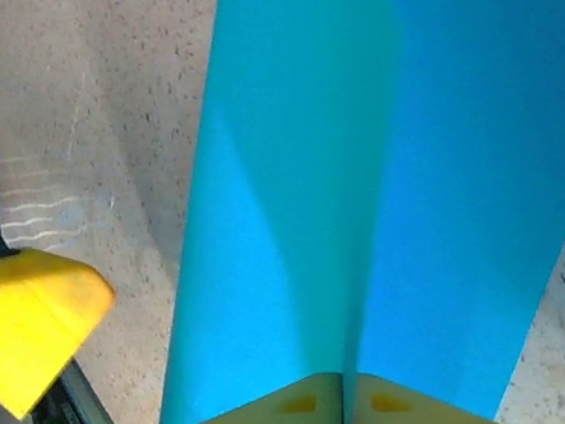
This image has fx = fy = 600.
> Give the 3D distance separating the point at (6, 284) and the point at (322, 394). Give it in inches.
about 5.7 inches
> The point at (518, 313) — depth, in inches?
about 4.3 inches
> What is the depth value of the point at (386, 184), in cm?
about 11.3 centimetres
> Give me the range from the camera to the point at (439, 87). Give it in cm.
about 10.4 centimetres
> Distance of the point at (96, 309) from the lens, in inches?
about 8.0 inches
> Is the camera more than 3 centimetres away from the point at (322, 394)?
yes
